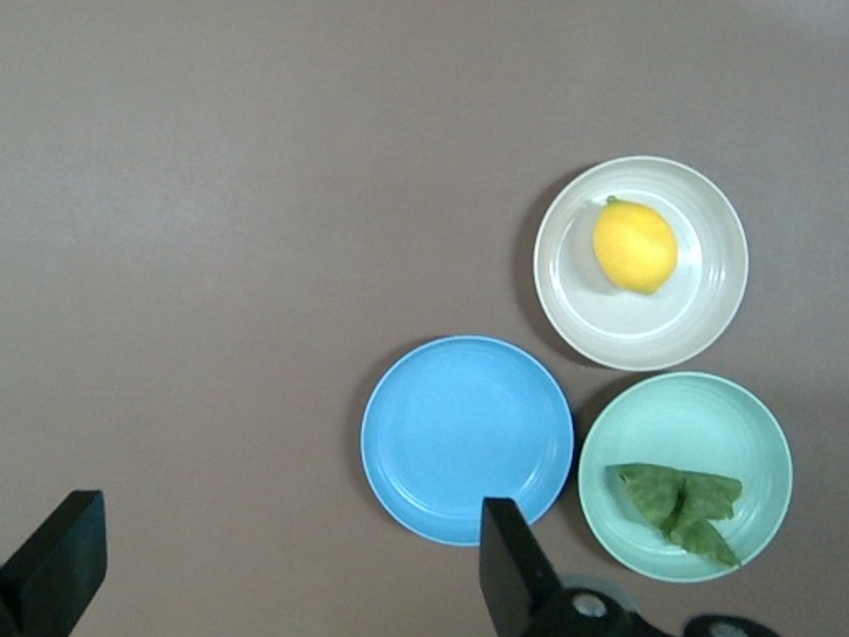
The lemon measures 7.4 centimetres across.
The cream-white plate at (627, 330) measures 20.0 centimetres across.
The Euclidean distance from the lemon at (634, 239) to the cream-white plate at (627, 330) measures 9.8 centimetres.
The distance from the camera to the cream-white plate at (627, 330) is 60.4 centimetres.
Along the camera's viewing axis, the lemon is 55.4 centimetres out.
